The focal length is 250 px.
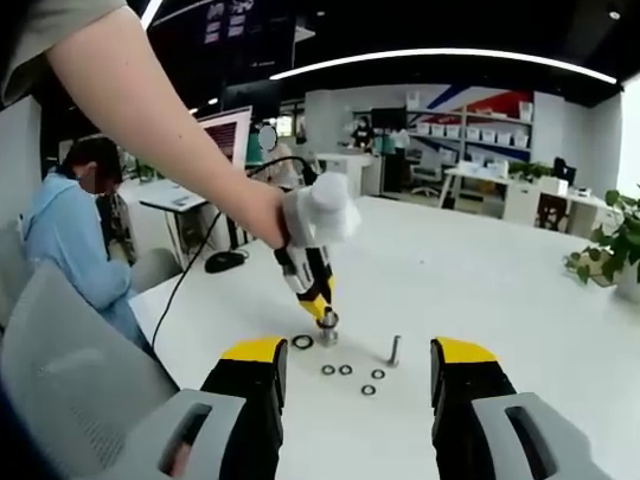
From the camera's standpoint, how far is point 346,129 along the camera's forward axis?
227.81 inches

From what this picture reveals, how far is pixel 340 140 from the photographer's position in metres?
5.93

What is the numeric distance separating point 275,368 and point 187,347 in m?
0.37

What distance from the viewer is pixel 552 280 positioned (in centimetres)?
45.0

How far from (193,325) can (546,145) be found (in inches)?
219.11

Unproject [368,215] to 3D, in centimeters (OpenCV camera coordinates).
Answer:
(19.6, -10.2, 100.8)

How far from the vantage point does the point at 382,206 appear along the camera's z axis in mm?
1126

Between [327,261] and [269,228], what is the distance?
0.374ft

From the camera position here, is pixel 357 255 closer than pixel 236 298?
No

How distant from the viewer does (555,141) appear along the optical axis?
288.2 cm

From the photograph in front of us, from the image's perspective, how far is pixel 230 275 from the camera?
0.59 metres

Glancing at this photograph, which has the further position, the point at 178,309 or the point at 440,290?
the point at 440,290

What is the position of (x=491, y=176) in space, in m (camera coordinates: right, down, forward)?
(2.083, -0.783, 2.479)

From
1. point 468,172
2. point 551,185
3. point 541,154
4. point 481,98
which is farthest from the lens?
point 481,98

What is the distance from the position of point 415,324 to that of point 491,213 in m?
3.48

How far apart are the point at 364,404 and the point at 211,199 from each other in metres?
0.30

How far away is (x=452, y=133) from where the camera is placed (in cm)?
427.8

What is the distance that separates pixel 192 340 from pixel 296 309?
0.683 feet

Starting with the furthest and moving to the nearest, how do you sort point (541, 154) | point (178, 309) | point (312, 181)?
point (541, 154) → point (178, 309) → point (312, 181)

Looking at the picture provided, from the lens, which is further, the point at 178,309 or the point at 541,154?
the point at 541,154

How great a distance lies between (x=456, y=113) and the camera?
4109 mm

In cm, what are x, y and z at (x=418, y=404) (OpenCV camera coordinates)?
(11.9, 21.6, 25.4)

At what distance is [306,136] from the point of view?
619.7cm
